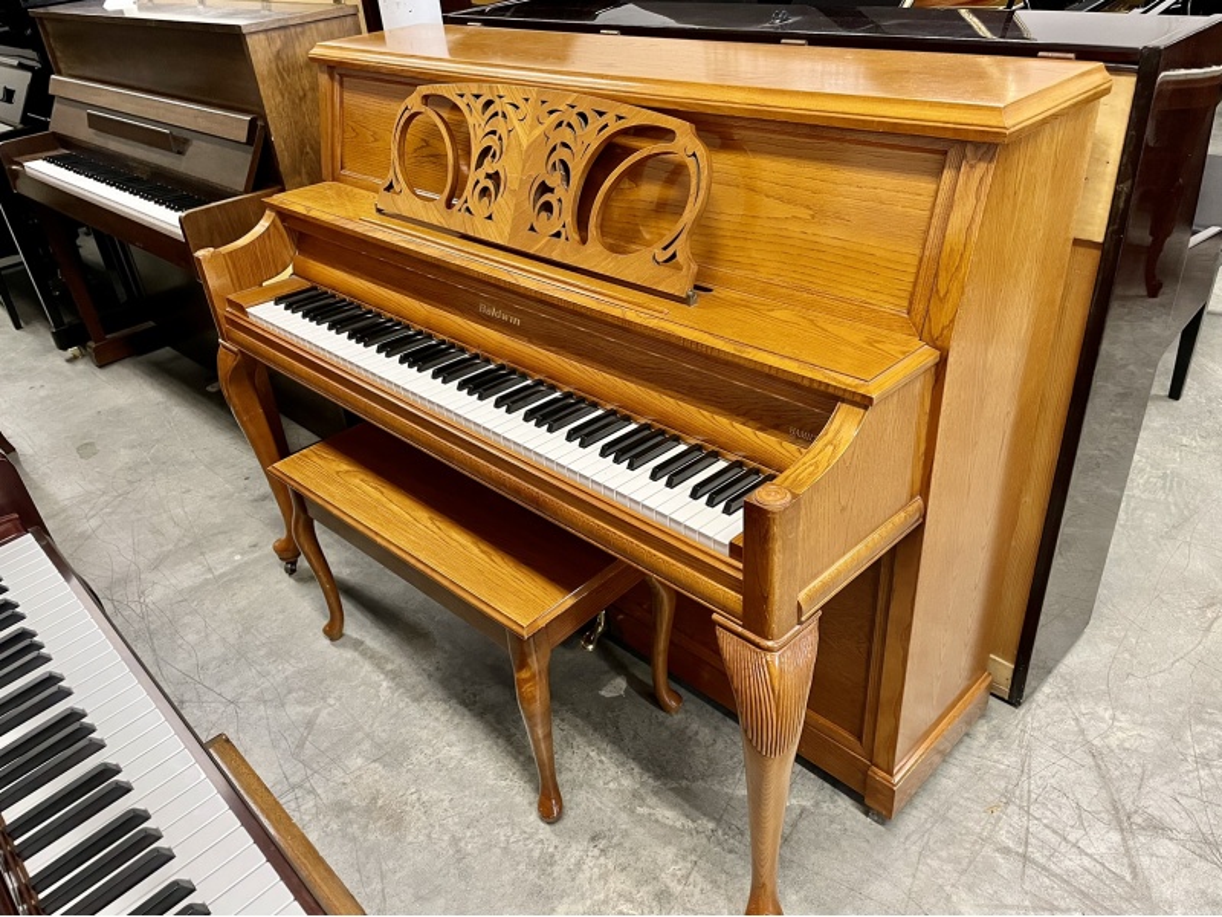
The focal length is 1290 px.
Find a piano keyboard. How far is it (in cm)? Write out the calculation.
Pixel: (527, 416)
Edge pixels: (252, 306), (738, 512)
Size in pixels = √((738 − 252)² + (512 − 306)²) = 528 px
Actual size ≈ 98.6 cm
Distance = focal length × actual size / size in pixels = 1290 × 98.6 / 528 = 240.9 cm
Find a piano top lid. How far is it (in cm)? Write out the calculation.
Pixel: (744, 80)
Edge pixels: (316, 49), (1105, 92)
Size in pixels = √((1105 − 316)² + (92 − 49)²) = 790 px
Actual size ≈ 137.1 cm
Distance = focal length × actual size / size in pixels = 1290 × 137.1 / 790 = 223.9 cm
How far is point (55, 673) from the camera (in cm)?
212.2
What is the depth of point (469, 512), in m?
2.731
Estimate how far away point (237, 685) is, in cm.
310.4
